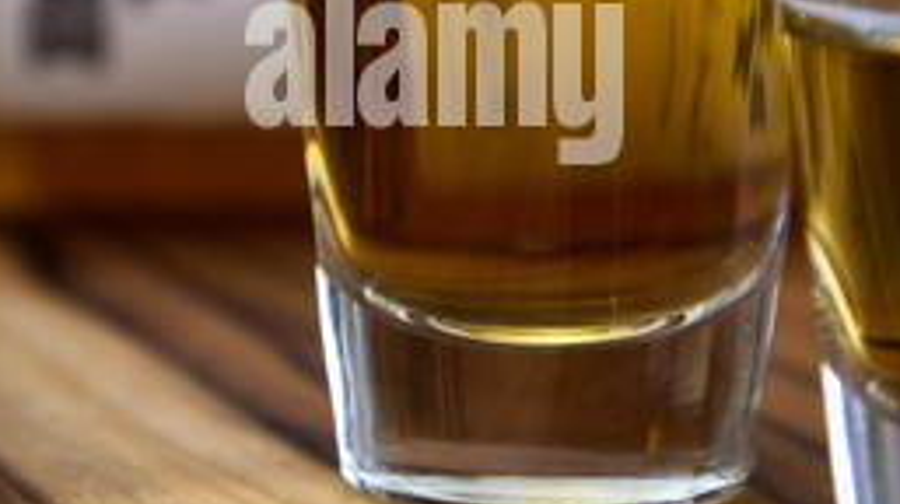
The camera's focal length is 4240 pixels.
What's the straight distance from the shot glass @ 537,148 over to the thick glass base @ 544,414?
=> approx. 2cm
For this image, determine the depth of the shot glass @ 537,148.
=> approx. 36cm
